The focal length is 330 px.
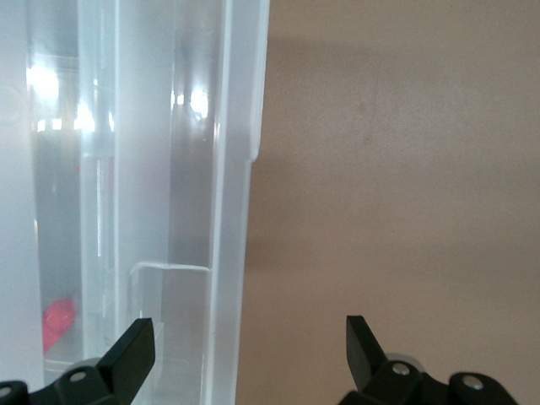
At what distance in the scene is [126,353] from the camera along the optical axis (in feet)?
0.40

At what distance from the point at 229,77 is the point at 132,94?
99 mm

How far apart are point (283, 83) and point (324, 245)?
6.35 inches

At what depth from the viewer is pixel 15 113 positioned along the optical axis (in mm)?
219

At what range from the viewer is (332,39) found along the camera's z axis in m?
0.29

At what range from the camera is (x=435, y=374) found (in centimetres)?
35.2

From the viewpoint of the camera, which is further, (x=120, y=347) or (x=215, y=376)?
(x=215, y=376)

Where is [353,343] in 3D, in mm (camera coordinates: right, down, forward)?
(34, 58, 135)

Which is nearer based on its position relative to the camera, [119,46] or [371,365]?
[371,365]

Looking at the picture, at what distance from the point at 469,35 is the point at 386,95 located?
0.288ft

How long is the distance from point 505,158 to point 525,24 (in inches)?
4.62

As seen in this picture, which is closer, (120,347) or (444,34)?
(120,347)

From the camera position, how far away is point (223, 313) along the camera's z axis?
17.3 centimetres

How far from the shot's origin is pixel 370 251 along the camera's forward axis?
1.077 ft

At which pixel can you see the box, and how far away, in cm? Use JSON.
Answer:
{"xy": [240, 169], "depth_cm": 16.3}

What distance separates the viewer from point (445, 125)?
304mm

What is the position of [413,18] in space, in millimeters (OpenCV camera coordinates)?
(126, -164, 287)

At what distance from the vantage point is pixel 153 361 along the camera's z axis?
0.15 metres
